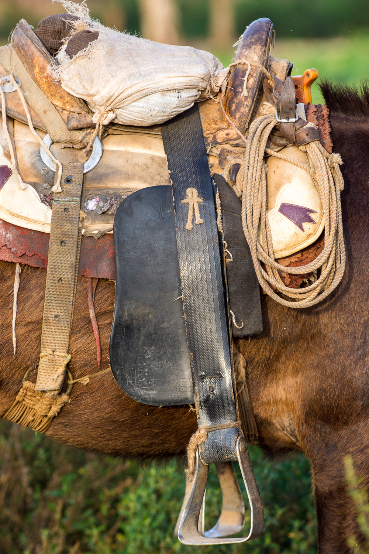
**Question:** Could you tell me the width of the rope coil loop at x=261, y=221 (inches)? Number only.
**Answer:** 5.5

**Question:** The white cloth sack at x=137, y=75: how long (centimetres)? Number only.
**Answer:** 24.8

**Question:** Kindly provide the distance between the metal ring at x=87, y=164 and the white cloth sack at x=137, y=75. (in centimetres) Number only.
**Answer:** 14.8

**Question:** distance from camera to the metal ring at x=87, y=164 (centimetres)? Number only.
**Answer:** 99.5

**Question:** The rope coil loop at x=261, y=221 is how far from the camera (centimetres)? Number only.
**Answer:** 96.6

